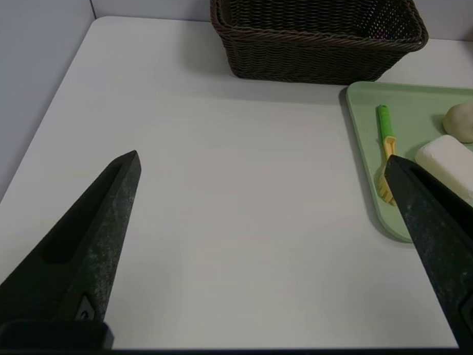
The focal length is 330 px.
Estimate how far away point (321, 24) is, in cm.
58.2
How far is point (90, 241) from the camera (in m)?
0.08
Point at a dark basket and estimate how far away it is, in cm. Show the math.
Pixel: (282, 45)
Endpoints: (219, 34), (427, 34)
Size in the image = 427 - 219 = 208 px
Physical size ≈ 27.8 cm
Distance = focal length * physical size / size in the image = 330 * 27.8 / 208 = 44.1 cm
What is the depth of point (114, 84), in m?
0.49
